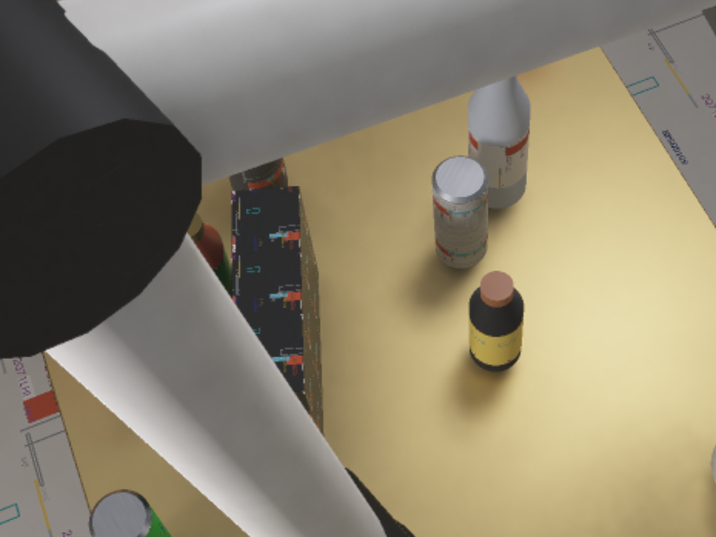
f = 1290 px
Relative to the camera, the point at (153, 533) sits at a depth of 108cm.
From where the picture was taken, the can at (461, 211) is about 120cm away.
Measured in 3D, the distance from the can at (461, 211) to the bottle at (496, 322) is 11cm.
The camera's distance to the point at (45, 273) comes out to 42cm.
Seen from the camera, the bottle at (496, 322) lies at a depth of 116cm.
